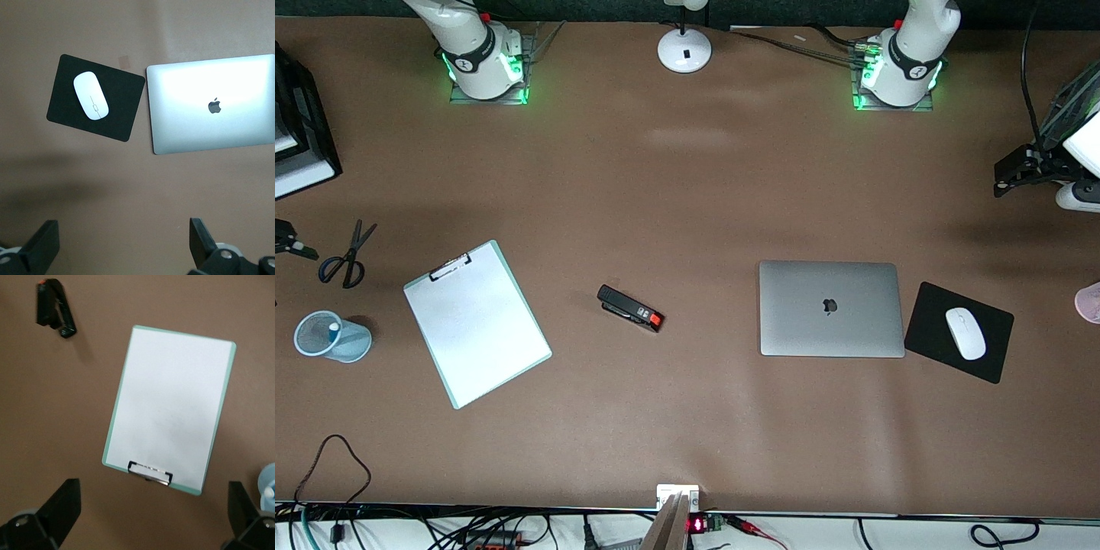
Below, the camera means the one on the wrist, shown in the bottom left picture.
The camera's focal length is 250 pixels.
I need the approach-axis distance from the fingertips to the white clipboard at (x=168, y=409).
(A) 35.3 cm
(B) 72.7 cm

(A) 35.3 cm

